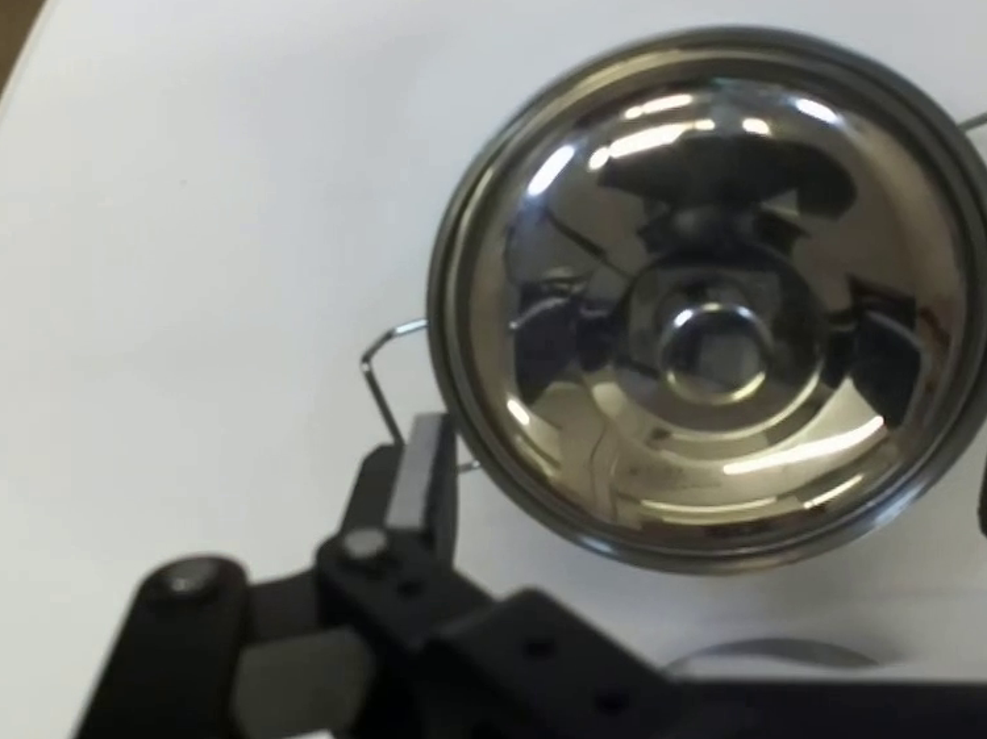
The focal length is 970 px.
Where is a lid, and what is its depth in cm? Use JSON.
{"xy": [599, 443], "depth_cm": 17.3}
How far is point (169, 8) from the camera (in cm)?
20.5
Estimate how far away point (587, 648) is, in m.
0.092
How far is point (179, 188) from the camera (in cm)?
21.8
